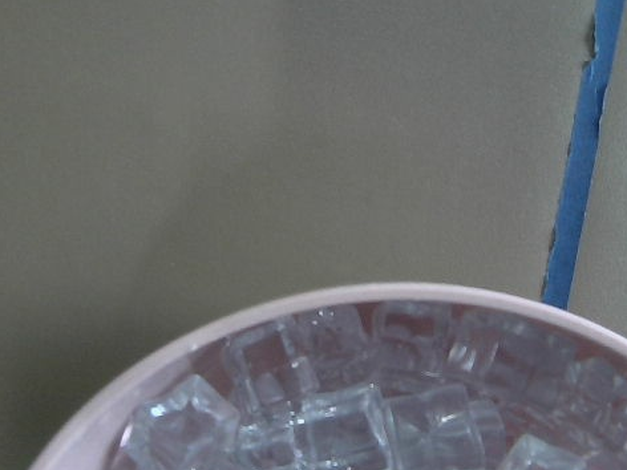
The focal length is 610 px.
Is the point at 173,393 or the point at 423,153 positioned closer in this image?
the point at 173,393

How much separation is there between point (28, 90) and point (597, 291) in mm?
226

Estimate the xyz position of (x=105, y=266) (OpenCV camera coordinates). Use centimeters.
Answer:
(-7.9, 1.2, 23.7)

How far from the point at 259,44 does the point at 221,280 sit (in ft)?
0.29

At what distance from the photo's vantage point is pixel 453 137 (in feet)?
0.74

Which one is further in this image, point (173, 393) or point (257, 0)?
point (257, 0)

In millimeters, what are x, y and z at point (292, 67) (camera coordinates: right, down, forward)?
(-8, -62, 225)

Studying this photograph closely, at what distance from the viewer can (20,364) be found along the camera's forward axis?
0.798 ft

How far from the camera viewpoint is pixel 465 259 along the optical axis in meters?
0.23

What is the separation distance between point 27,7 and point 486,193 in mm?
182

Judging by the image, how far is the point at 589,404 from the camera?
16.3cm

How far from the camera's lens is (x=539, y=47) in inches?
8.63

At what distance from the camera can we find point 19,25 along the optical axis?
22.7 cm

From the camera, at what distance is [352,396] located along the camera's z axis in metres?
0.18

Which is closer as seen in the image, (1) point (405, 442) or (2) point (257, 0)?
(1) point (405, 442)

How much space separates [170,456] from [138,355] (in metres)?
0.07

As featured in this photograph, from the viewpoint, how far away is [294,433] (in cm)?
18.1

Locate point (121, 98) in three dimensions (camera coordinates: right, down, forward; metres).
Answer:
(-0.071, -0.050, 0.229)

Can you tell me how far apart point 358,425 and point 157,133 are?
12.8 centimetres

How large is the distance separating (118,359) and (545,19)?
0.20 metres

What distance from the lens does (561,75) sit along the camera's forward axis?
0.22 m
